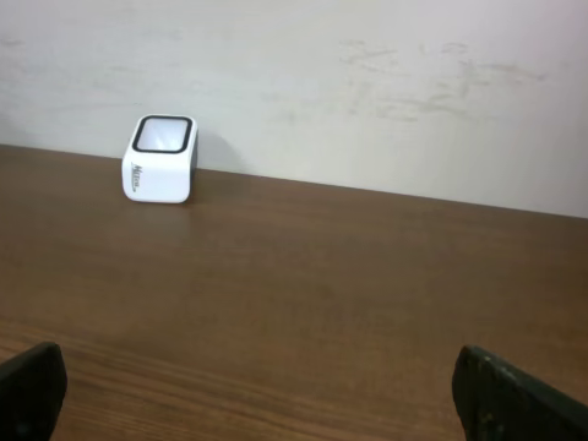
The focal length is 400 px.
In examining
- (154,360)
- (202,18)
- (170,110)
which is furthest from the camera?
(170,110)

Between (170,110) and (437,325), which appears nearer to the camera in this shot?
(437,325)

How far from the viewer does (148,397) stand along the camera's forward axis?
0.271 meters

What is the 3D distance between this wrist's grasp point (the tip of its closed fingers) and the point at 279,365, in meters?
0.231

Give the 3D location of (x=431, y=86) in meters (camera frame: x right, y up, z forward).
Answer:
(0.185, 0.182, 0.555)

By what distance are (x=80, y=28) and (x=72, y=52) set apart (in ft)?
0.125

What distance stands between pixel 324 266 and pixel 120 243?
9.07 inches

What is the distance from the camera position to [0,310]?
0.327m

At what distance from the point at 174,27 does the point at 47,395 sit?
0.577 m

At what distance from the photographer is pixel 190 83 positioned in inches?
23.08

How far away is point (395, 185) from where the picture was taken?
62.7 cm

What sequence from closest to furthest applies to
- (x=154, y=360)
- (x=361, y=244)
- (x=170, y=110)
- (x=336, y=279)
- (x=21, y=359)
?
(x=21, y=359) < (x=154, y=360) < (x=336, y=279) < (x=361, y=244) < (x=170, y=110)

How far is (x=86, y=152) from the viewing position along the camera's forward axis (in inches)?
25.92

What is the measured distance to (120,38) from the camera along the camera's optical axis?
0.566 meters

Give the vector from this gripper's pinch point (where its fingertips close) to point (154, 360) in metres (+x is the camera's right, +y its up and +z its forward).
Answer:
(-0.099, -0.074, 0.205)

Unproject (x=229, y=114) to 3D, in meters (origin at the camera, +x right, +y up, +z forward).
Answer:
(-0.099, 0.162, 0.602)

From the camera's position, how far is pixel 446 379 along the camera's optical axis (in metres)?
0.321

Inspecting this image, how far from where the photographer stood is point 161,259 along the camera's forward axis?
0.418 m

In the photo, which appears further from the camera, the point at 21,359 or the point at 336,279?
the point at 336,279

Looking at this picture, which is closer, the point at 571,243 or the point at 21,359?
the point at 21,359

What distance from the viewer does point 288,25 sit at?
537 millimetres

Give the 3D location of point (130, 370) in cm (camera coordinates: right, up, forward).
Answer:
(-12.3, -11.3, 28.9)

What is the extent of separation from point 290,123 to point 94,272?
0.351 meters

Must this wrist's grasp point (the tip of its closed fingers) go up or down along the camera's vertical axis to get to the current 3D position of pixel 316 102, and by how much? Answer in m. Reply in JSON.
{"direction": "up", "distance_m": 0.206}

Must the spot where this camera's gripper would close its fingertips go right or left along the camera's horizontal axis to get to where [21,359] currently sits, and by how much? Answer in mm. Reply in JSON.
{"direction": "left", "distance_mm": 47}

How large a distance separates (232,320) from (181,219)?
194mm

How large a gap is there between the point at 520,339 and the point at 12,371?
0.402 meters
